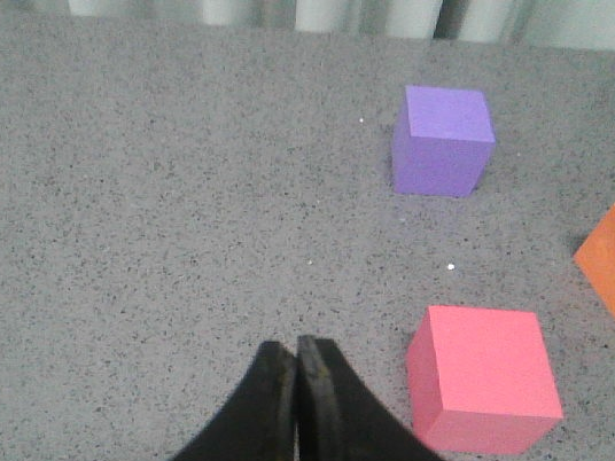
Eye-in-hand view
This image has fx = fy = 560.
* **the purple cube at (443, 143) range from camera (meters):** 0.404
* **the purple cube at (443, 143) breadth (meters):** 0.078
